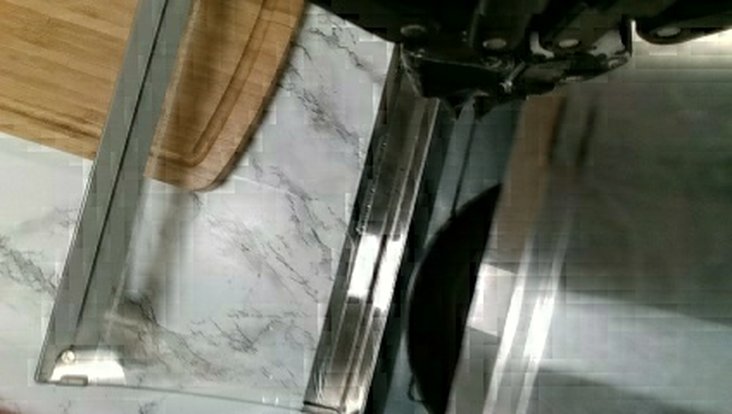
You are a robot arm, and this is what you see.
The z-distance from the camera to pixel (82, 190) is 37 cm.
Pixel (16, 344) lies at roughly 36 cm from the camera.
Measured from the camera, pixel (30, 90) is 35 cm away.
